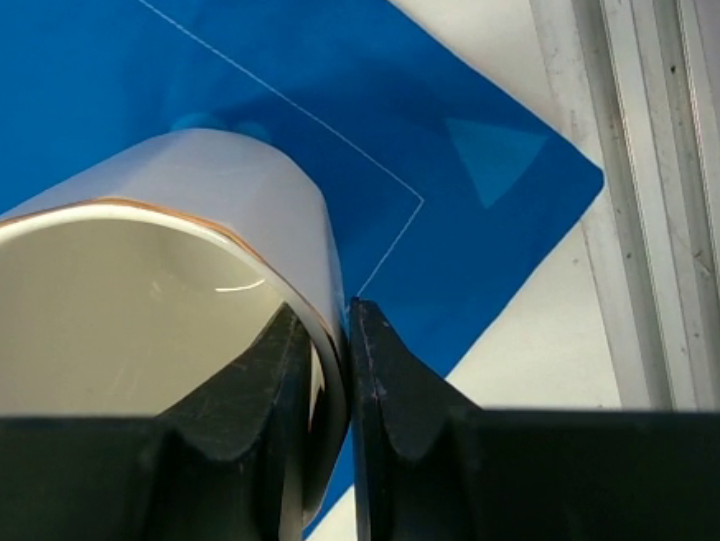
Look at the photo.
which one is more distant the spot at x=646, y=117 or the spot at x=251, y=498 Probably the spot at x=646, y=117.
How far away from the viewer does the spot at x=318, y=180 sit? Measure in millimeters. The spot at x=318, y=180 sits about 217 mm away.
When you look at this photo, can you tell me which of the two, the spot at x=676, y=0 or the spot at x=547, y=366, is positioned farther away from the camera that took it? The spot at x=547, y=366 is farther.
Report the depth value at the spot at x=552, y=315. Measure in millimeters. It's roughly 245 mm from the lens.
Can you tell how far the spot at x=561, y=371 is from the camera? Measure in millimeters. Somewhere near 255 mm.
